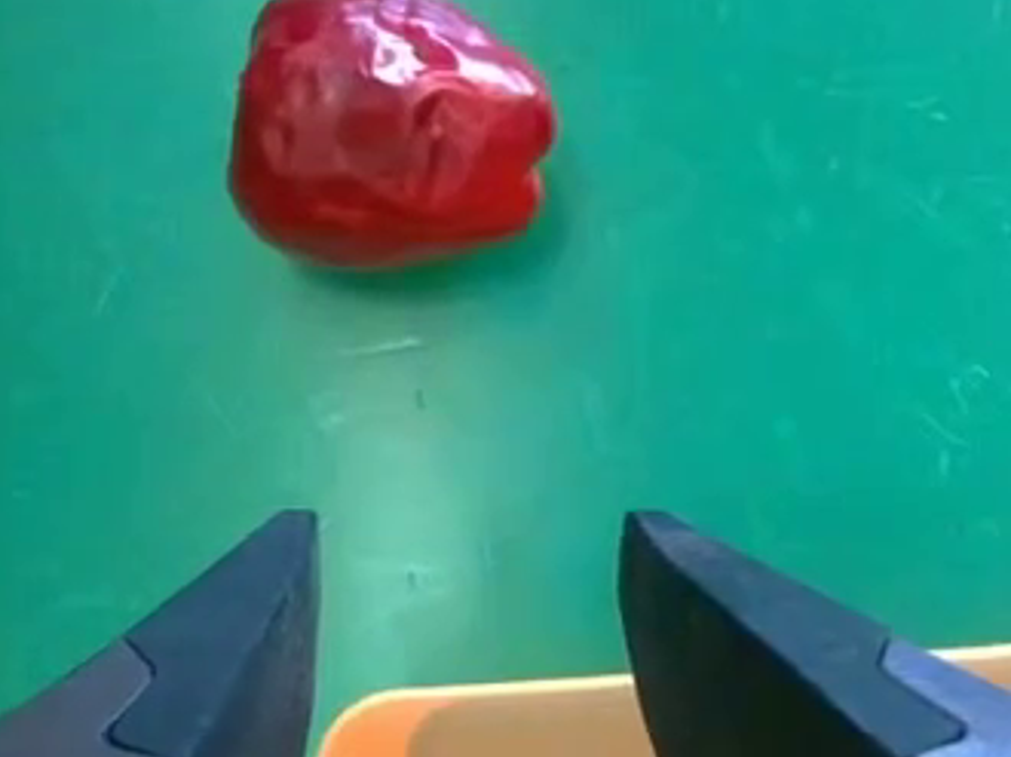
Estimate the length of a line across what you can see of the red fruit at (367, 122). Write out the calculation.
Physical size ≈ 7.9 cm
Edges: (237, 122), (552, 122)
Apparent size = 552 - 237 = 315 px
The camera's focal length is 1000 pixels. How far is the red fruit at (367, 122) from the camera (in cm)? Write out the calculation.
Distance = focal length · physical size / apparent size = 1000 · 7.9 / 315 = 25.1 cm
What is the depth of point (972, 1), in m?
0.288
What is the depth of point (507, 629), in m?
0.276
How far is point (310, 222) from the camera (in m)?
0.251
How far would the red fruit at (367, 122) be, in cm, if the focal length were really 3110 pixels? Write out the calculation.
Distance = focal length · physical size / apparent size = 3110 · 7.9 / 315 = 78.0 cm
